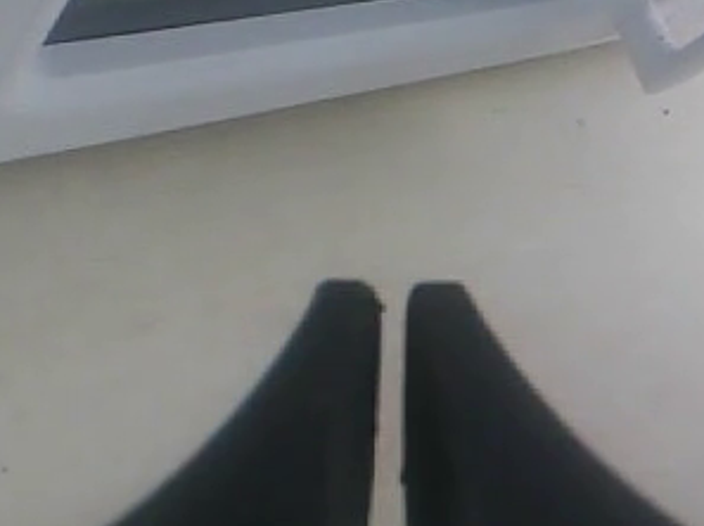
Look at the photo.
Ranking the surface at (328, 501) and the surface at (155, 363) by distance from the camera, which comes out farther?
Answer: The surface at (155, 363).
Ranking the surface at (501, 515) and the surface at (344, 22) by distance from the camera, which comes out farther?
Answer: The surface at (344, 22).
Ranking the surface at (572, 396) and the surface at (228, 95) by distance from the camera, which comes out farther?
Answer: The surface at (572, 396).
From the camera, how far is the surface at (252, 231)? Measure in cm.
Answer: About 42.5 centimeters.
Work out how far the surface at (572, 396) is from the surface at (155, 363). Measure in cm.
Answer: About 16.6 centimeters.
Please determine how far apart the surface at (501, 515) and the surface at (344, 22) are. Measure in cm.
Answer: About 32.7 centimeters.
Roughly how far is the surface at (252, 231) from the surface at (328, 501) in the actual scene? Measure in cm.
Answer: About 34.9 centimeters.
